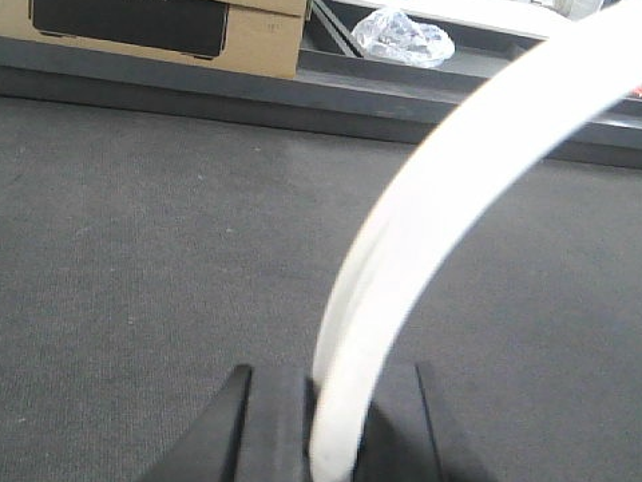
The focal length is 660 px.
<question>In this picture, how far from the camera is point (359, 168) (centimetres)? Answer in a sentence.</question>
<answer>That's 90.4 cm.</answer>
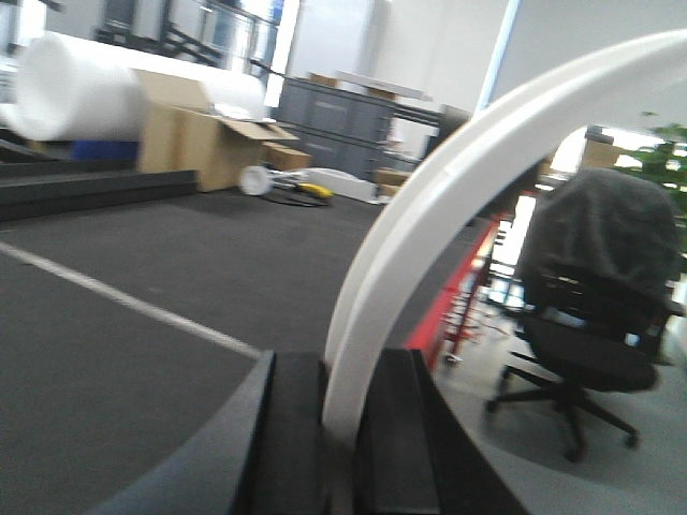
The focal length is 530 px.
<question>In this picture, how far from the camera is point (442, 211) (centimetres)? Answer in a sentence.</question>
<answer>That's 9.6 cm.</answer>
